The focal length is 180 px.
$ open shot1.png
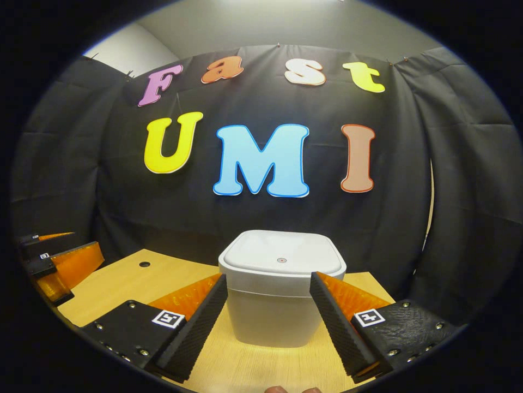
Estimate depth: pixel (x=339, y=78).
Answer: about 21.5 inches
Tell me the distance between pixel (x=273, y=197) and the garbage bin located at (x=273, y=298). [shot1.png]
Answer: about 17.5 inches
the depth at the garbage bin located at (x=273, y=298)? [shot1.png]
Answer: about 7.2 inches
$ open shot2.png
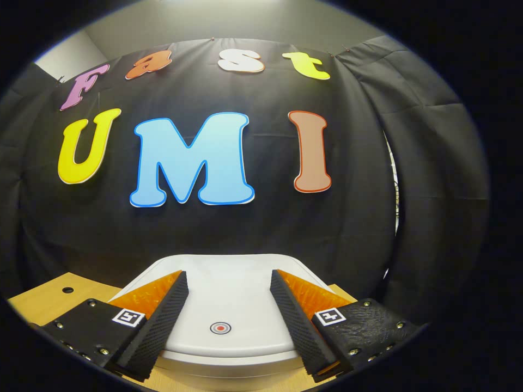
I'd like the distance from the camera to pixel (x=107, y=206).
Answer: about 14.0 inches
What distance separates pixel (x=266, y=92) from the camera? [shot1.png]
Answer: about 23.2 inches
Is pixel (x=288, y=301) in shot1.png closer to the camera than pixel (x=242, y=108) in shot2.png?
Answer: yes
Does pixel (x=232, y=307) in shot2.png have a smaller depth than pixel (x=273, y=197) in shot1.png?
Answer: yes
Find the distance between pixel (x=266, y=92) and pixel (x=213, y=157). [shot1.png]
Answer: about 14.6 inches
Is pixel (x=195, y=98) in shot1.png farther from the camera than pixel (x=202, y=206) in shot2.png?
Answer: yes
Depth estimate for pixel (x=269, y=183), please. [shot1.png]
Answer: about 23.5 inches
